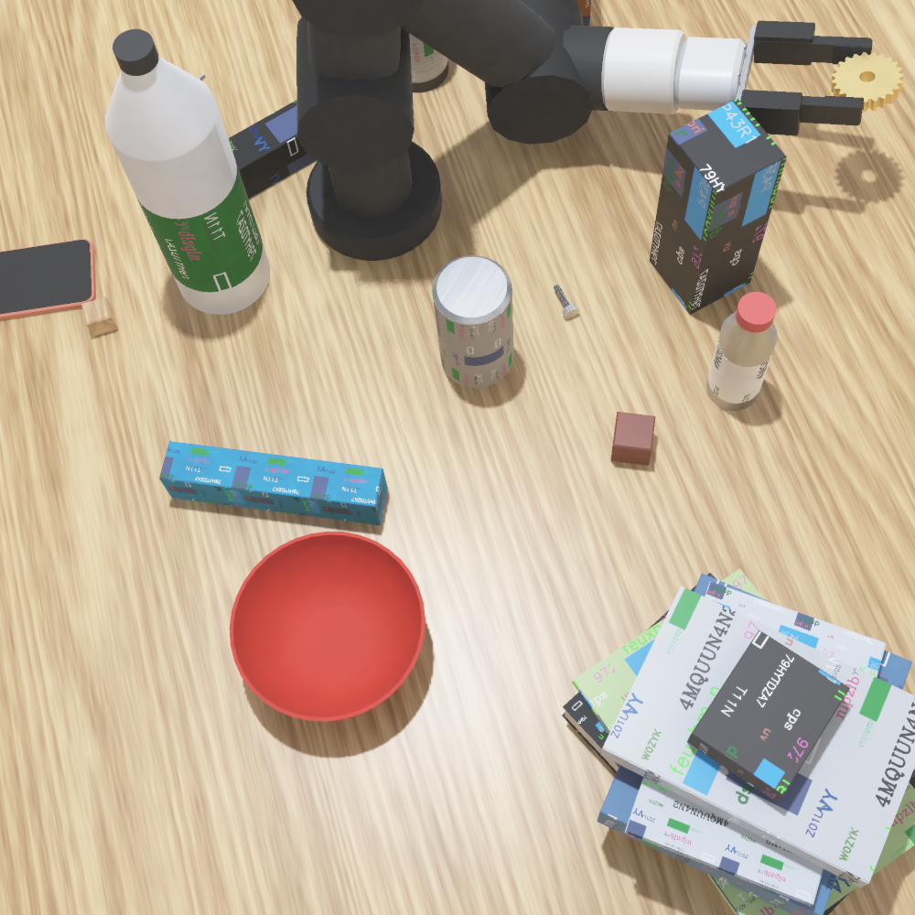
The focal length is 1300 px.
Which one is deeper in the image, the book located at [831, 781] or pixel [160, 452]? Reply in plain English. Between pixel [160, 452] and the book located at [831, 781], the object deeper in the scene is pixel [160, 452].
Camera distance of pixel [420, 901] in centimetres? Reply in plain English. The estimated depth of pixel [420, 901] from the camera is 99.3 centimetres.
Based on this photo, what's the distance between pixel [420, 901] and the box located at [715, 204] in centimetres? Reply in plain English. From pixel [420, 901] to the box located at [715, 204] it is 58.7 centimetres.
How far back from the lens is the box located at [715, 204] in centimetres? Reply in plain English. The distance between the camera and the box located at [715, 204] comes out to 103.2 centimetres.
